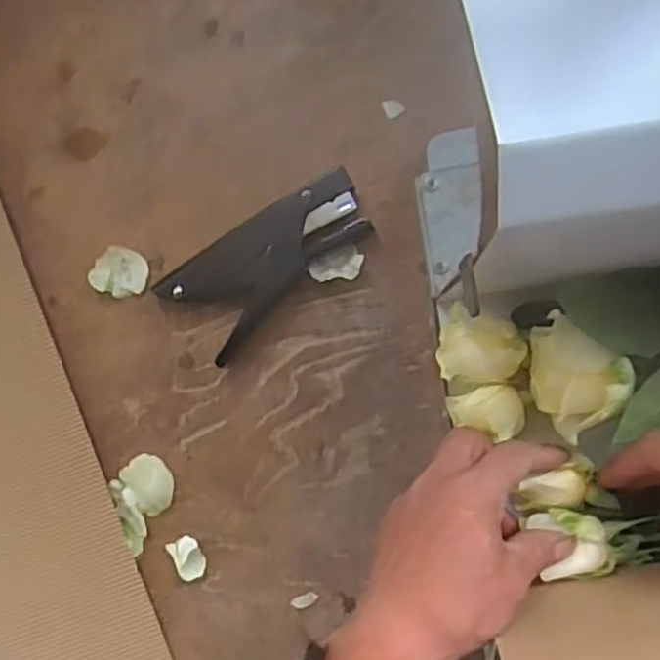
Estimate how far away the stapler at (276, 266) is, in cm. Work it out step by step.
Endpoints: (187, 302), (344, 168)
Real span ≈ 14.4 cm
Apparent span = √((344 − 187)² + (302 − 168)²) = 206 px
Focal length ≈ 720 px
Depth = focal length × real span / apparent span = 720 × 14.4 / 206 = 50.3 cm
